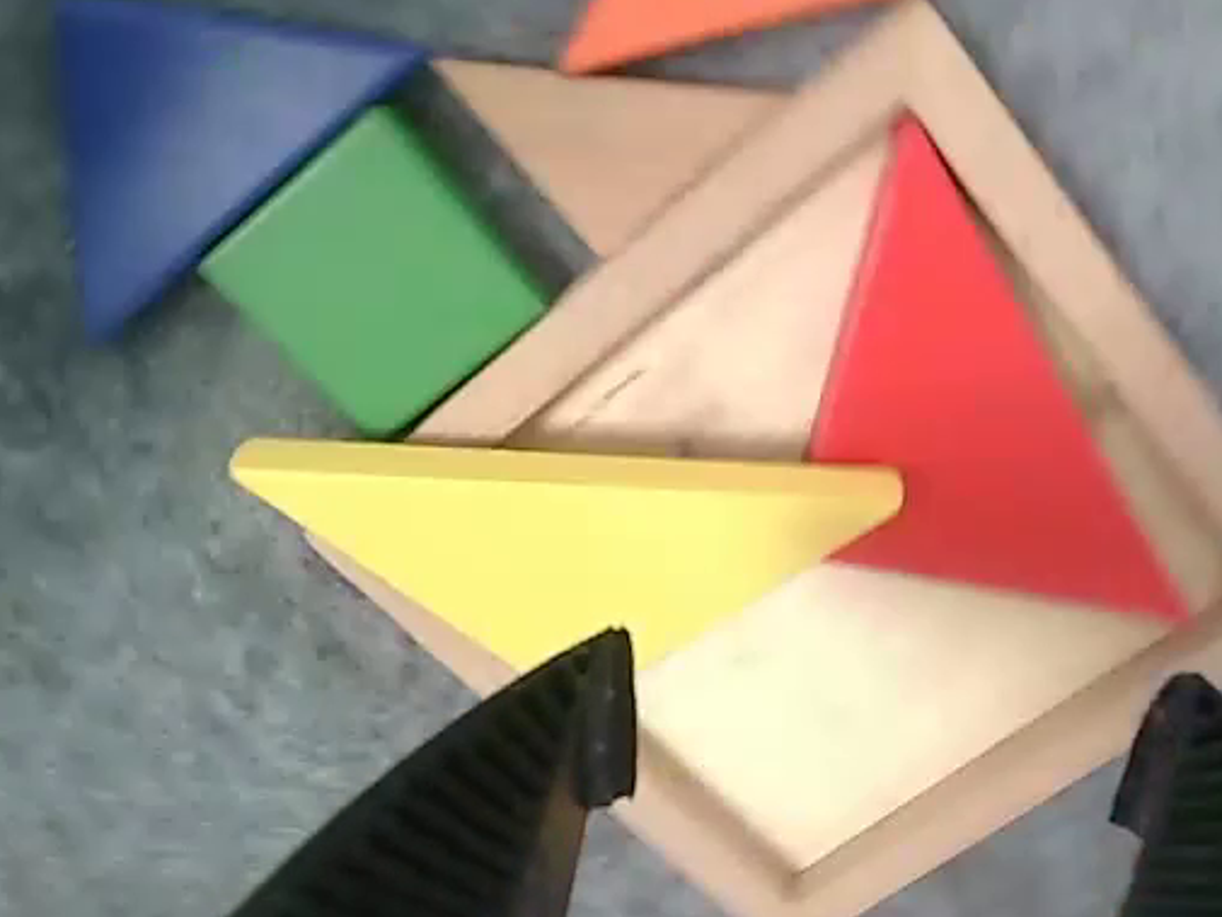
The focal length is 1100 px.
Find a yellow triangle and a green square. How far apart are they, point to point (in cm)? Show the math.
Yellow triangle: pixel (569, 531), depth ≈ 17.4 cm
Green square: pixel (378, 267), depth ≈ 16.5 cm
Offset in the image plane ≈ 4.9 cm
Depth offset = 17.4 − 16.5 = 0.9 cm
Total distance = √(offset in the image plane² + depth offset²) = √(4.9² + 0.9²) = 5.0 cm
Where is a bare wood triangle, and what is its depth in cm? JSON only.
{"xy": [586, 146], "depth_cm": 16.4}
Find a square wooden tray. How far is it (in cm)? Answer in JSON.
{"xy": [1048, 753], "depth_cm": 19.9}
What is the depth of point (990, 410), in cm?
17.6
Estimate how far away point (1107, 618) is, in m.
0.197
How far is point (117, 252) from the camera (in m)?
0.164
